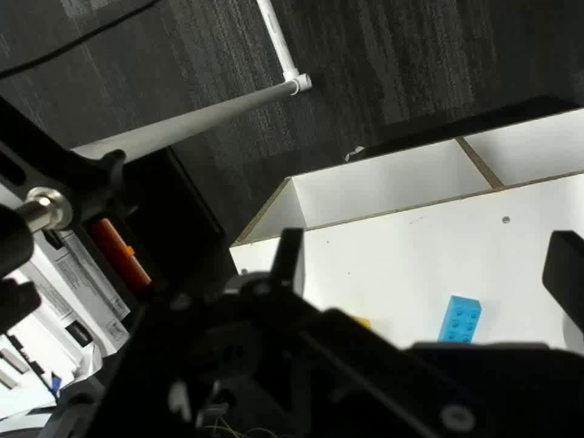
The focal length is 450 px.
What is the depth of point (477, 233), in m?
0.477
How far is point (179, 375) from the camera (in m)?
0.085
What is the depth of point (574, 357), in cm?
9.4
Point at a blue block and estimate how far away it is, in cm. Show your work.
Position in the image: (461, 320)
Endpoints: (444, 316), (477, 326)
Span in pixels = √((477 - 444)² + (326 - 316)²) = 34 px
Physical span ≈ 3.7 cm
Depth = focal length · physical span / span in pixels = 450 · 3.7 / 34 = 49.0 cm
